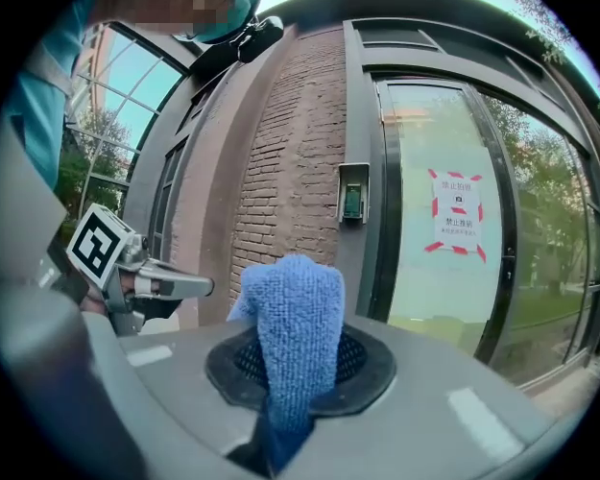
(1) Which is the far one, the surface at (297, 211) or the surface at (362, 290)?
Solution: My answer is the surface at (297, 211).
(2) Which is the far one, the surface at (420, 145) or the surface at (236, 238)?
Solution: My answer is the surface at (236, 238).
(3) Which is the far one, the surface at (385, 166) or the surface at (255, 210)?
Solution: My answer is the surface at (255, 210).
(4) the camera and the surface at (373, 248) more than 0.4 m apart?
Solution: yes
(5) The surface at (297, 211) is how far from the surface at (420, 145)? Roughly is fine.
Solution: Roughly 0.88 m.
